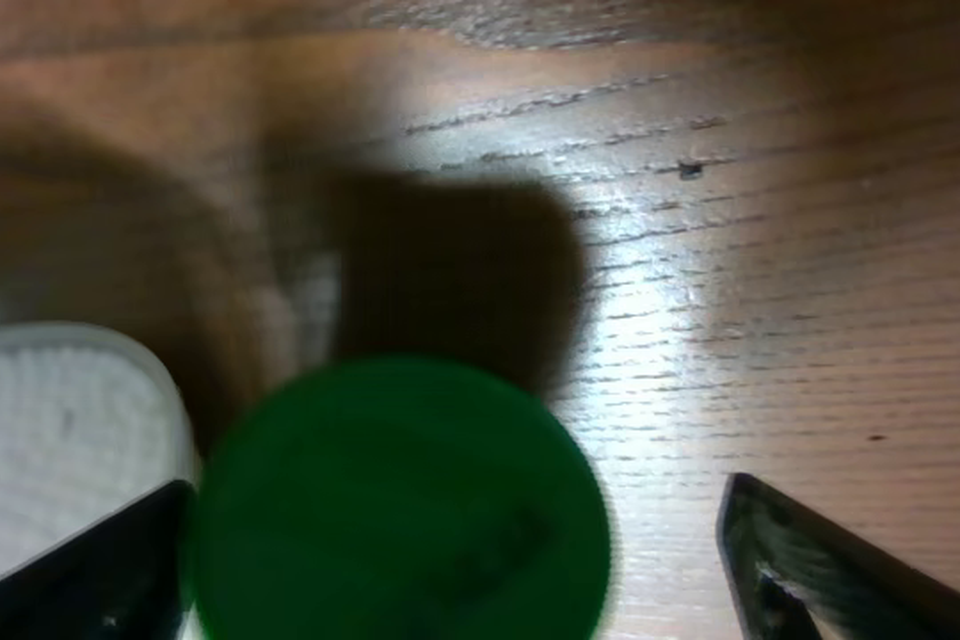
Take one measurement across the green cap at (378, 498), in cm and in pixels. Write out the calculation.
True span ≈ 5.7 cm
Edge pixels: (199, 498), (601, 498)
Span in the image = 601 - 199 = 402 px
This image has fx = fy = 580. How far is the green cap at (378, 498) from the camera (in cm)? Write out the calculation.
Distance from the camera = focal length × true span / span in the image = 580 × 5.7 / 402 = 8.2 cm
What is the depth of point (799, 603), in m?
0.08
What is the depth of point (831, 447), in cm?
11.5
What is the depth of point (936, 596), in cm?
6.2
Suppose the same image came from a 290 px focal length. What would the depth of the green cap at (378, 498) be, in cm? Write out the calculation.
Distance from the camera = focal length × true span / span in the image = 290 × 5.7 / 402 = 4.1 cm
